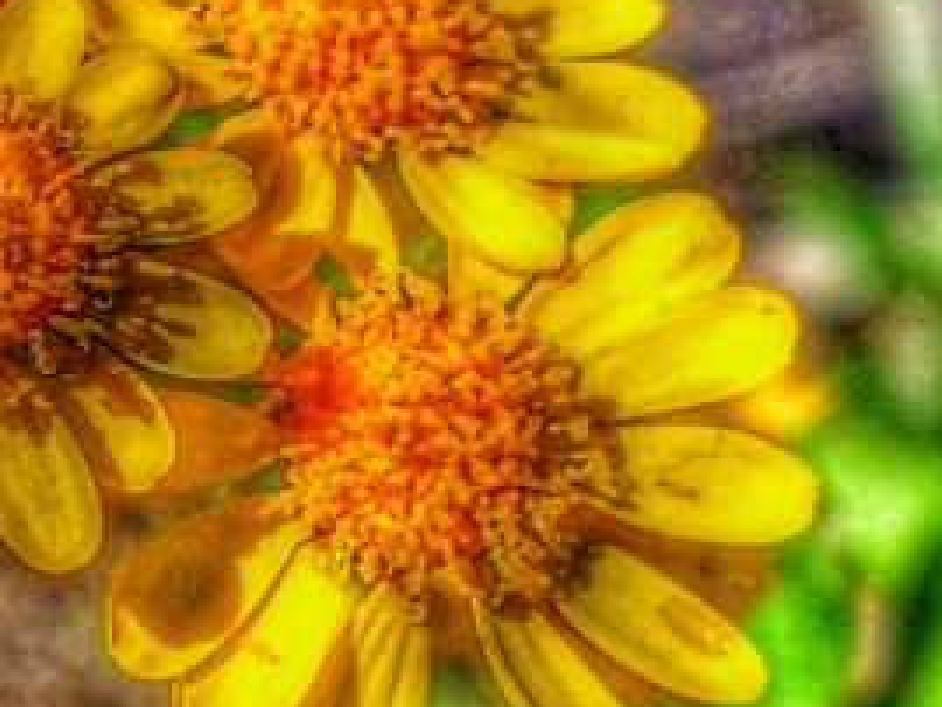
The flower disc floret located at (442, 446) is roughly 1 centimetre across.
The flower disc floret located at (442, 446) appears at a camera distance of 11 centimetres.
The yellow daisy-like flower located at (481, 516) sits 11 centimetres from the camera.
